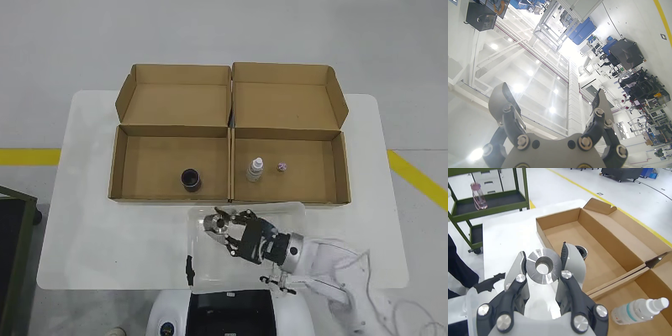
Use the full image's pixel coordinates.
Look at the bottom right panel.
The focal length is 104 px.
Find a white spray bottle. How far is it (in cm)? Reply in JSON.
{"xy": [636, 311], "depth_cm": 17.0}
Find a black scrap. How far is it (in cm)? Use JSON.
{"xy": [488, 282], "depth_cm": 21.5}
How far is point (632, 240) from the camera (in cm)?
36.2
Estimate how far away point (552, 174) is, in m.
3.229
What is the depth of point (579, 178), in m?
2.986
